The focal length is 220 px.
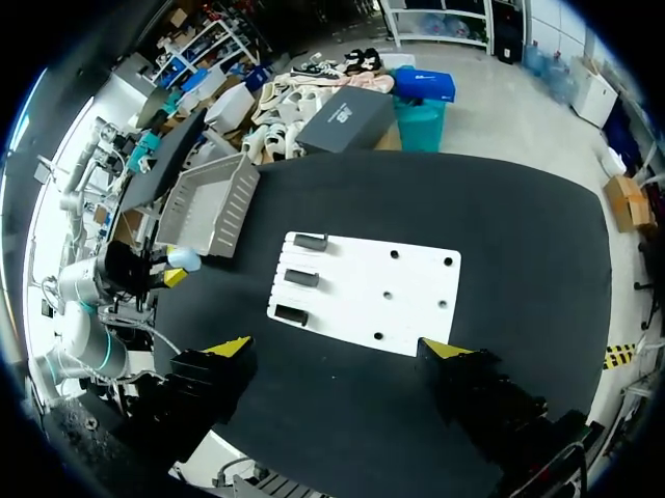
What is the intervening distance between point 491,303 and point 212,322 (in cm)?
54.2

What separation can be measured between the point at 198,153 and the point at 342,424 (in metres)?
2.68

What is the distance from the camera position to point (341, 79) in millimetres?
772

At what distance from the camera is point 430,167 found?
0.34 metres

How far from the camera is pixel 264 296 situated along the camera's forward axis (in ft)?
1.28

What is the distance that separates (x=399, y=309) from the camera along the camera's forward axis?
29.6 centimetres

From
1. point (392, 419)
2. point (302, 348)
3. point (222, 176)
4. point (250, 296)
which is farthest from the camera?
point (222, 176)

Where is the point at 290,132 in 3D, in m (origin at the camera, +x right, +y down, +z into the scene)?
(-0.192, -0.530, 0.779)

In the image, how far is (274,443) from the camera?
0.31 meters

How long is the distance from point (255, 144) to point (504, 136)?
5.158 feet

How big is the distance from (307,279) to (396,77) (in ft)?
4.00

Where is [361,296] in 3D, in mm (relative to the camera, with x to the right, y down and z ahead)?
(36, 53, 321)

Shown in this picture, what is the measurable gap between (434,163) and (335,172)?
19.2 centimetres

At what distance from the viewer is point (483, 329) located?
0.25m

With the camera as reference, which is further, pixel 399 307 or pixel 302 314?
pixel 302 314

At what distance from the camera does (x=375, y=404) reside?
278 mm

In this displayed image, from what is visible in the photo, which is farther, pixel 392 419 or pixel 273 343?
pixel 273 343

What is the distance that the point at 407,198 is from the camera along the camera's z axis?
1.120ft

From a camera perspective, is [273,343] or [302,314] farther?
[273,343]

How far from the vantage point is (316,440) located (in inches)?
11.34

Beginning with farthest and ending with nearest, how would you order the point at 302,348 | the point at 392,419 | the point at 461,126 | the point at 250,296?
the point at 461,126 > the point at 250,296 > the point at 302,348 > the point at 392,419

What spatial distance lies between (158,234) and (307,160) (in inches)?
20.03

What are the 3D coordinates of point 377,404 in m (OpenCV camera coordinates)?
(0.061, 0.218, 0.276)
